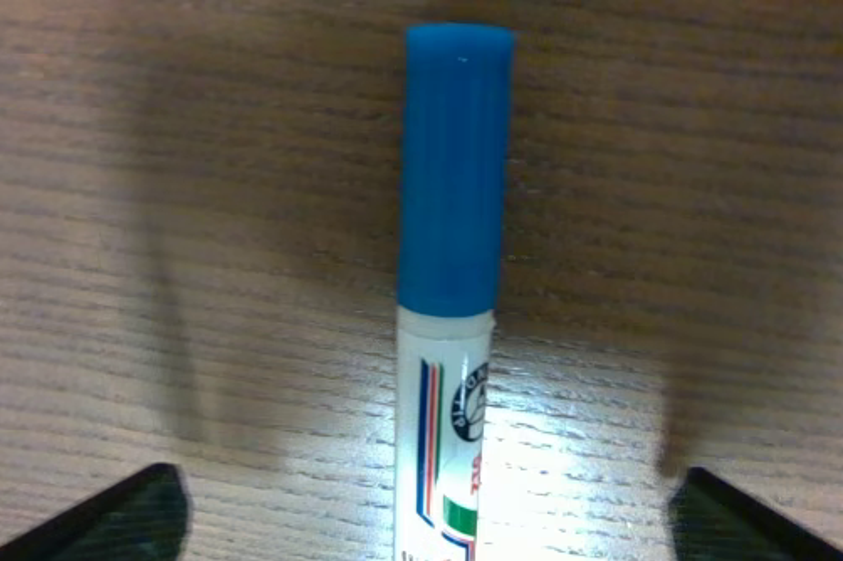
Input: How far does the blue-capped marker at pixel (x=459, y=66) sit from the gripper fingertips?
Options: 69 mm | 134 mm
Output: 69 mm
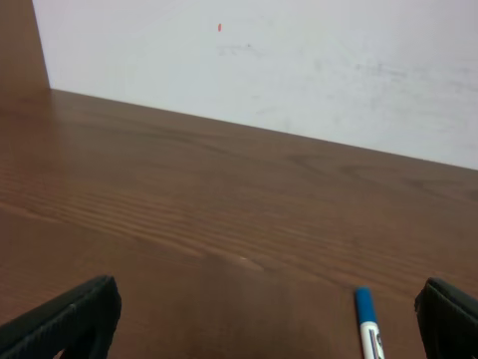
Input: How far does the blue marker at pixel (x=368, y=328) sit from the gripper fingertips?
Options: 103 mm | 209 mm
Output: 209 mm
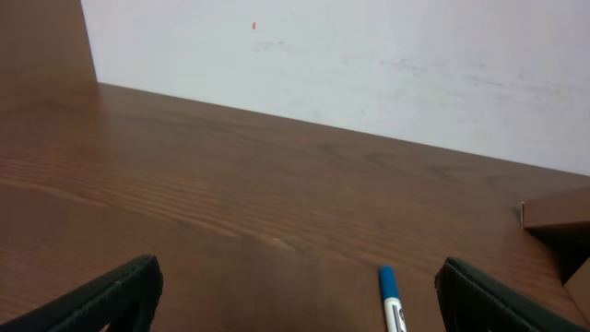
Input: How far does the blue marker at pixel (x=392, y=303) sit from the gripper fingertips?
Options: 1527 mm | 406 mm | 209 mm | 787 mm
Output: 209 mm
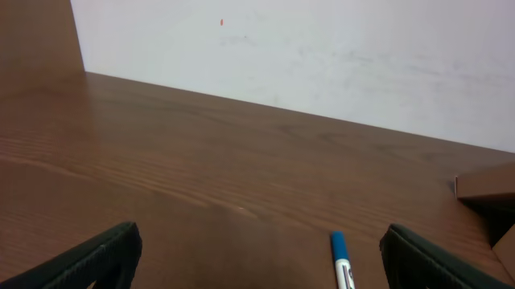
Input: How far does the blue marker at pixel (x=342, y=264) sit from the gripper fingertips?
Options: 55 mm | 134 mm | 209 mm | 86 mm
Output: 209 mm
